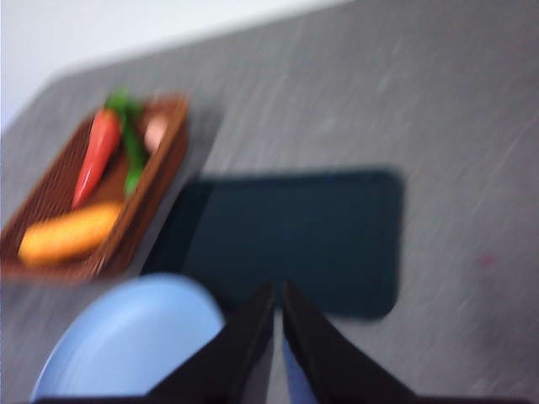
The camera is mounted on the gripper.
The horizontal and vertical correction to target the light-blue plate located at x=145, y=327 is 13.0 cm left and 18.1 cm down.
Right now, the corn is 39.7 cm from the gripper tips.
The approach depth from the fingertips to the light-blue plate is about 20.1 cm.
